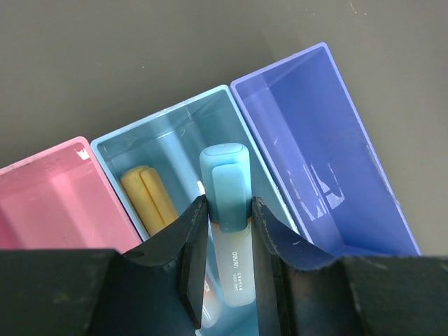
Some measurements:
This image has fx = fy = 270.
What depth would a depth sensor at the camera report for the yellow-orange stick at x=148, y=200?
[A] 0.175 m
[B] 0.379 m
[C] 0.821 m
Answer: A
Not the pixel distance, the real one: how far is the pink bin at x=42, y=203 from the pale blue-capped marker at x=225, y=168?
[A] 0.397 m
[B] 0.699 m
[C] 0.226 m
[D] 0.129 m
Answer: D
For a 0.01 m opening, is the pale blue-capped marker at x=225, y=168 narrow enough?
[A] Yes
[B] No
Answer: B
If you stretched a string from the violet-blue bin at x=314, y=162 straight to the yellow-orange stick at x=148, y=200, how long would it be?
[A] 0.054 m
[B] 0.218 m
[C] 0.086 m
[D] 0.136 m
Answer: D
